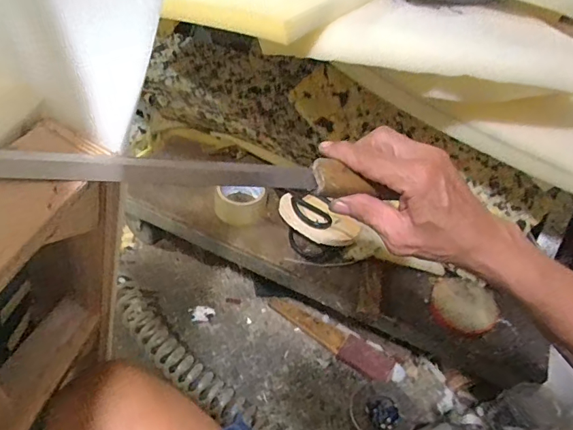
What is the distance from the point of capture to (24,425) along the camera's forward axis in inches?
15.09

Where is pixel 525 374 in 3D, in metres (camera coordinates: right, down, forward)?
(0.370, 0.247, 0.691)

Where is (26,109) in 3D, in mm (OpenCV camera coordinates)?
(-169, -69, 291)

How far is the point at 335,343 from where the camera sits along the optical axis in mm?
865

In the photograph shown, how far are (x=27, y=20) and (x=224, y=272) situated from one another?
0.756m

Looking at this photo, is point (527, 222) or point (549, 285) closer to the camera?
point (549, 285)

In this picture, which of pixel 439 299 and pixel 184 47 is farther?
pixel 184 47

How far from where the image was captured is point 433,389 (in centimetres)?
82.5

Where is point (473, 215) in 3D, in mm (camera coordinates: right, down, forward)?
(142, 0, 337)

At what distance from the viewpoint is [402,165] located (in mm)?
332

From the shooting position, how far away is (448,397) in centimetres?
81.3

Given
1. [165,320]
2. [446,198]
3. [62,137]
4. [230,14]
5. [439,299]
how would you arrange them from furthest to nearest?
[165,320], [439,299], [230,14], [446,198], [62,137]

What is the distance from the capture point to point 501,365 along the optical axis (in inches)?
27.43

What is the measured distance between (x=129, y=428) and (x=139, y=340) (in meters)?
0.451

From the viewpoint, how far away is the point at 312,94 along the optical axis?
2.462 feet

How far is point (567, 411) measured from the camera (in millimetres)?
693

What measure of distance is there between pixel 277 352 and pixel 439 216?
602mm

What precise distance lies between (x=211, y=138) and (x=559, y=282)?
778 mm

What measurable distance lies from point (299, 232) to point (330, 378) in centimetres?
27.9

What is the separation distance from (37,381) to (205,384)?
1.295 feet

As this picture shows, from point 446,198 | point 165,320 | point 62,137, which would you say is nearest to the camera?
point 62,137

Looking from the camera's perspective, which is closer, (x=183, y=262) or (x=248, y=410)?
(x=248, y=410)

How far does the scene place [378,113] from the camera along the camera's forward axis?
768mm
